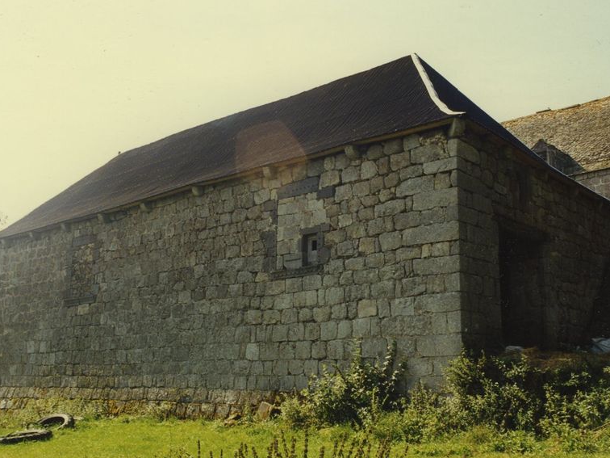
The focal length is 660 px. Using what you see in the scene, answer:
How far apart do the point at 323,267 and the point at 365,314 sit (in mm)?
1193

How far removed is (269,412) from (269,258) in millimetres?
2646

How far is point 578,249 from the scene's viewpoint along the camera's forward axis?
1271 cm

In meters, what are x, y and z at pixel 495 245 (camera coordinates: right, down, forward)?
(2.98, 0.26, 10.13)

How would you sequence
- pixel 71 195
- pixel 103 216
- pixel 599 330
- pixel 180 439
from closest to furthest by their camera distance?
pixel 180 439, pixel 599 330, pixel 103 216, pixel 71 195

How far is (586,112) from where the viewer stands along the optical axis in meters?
23.4

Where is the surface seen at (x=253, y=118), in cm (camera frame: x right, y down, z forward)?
(-124, -269, 1619)

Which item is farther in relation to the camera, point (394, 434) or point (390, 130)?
point (390, 130)

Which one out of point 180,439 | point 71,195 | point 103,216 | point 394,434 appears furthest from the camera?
point 71,195

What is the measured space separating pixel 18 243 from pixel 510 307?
12.7 meters

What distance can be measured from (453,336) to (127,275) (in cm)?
800

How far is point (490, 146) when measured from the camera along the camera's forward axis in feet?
34.0

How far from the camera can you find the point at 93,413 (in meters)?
13.5

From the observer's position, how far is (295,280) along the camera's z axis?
439 inches

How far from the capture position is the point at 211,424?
11147mm

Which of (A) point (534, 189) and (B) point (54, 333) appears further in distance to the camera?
(B) point (54, 333)

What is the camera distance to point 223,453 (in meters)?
8.64

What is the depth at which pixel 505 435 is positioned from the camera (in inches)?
302

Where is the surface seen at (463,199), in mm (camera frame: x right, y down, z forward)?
(2301, -422, 9452)

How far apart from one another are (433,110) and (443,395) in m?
4.28

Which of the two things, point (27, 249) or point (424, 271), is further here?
point (27, 249)

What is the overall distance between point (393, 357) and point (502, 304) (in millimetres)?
3053

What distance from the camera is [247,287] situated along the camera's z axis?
471 inches
